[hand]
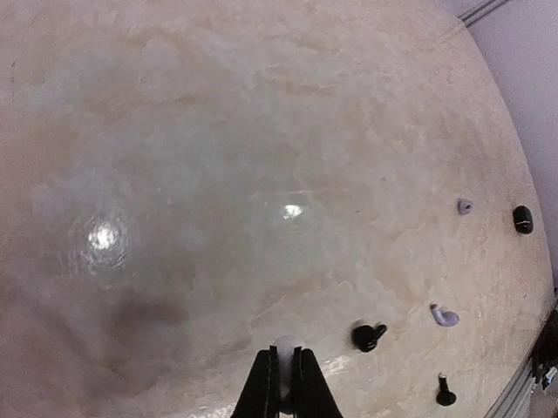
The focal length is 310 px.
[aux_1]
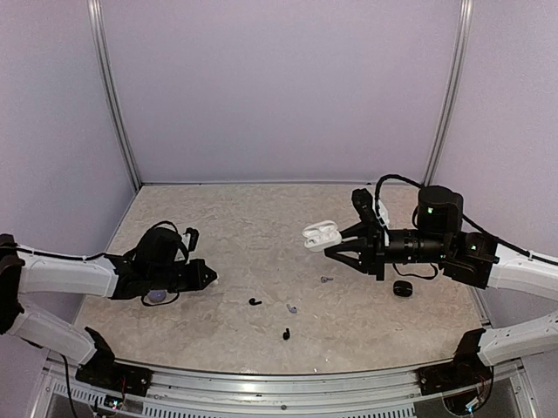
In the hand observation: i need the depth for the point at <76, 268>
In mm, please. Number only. 124
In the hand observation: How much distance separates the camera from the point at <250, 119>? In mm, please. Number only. 193
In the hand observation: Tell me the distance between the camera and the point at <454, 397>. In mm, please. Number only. 207
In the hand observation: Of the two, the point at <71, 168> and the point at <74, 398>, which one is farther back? point at <71, 168>
